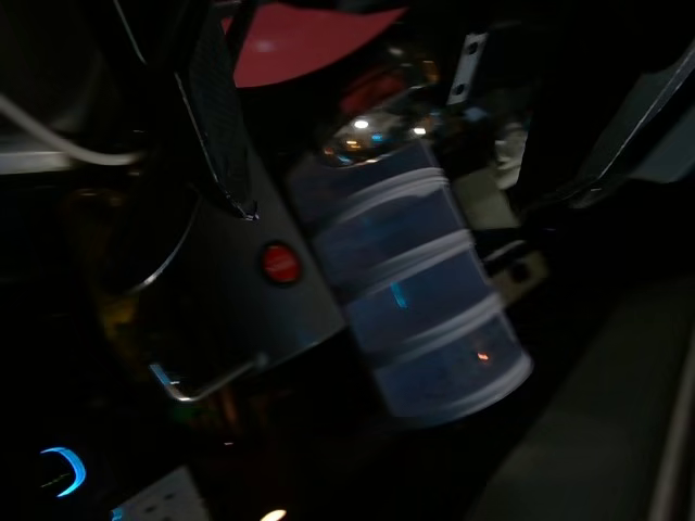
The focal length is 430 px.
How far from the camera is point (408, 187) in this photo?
0.586m

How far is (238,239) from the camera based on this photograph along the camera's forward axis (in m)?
0.408

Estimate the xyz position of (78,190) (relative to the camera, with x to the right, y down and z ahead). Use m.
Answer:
(-0.283, -0.084, 0.456)

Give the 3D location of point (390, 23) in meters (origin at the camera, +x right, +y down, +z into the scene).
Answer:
(0.040, -0.216, 0.374)

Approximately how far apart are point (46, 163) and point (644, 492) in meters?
0.965

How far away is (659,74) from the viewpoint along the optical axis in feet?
0.209

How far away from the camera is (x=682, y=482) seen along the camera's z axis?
2.292 ft

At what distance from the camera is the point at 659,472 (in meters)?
0.740

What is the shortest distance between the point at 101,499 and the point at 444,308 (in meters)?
0.441

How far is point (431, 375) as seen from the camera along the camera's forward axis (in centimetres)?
57.5

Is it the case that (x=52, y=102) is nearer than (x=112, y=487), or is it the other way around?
(x=52, y=102)

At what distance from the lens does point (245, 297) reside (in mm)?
400

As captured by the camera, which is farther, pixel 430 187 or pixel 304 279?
pixel 430 187

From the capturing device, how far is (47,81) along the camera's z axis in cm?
36.9

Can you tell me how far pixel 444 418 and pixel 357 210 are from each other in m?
0.296

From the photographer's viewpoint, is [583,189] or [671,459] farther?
[671,459]

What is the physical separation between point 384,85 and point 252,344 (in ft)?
0.867

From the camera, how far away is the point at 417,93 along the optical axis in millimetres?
464

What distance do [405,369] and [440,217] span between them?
23.0cm

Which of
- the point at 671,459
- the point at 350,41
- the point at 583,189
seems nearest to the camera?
the point at 583,189

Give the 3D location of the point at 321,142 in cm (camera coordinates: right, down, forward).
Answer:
(-2.3, -12.6, 42.9)

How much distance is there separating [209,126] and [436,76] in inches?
15.91

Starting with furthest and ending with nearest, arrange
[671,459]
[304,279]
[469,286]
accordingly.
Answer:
[671,459] > [469,286] > [304,279]
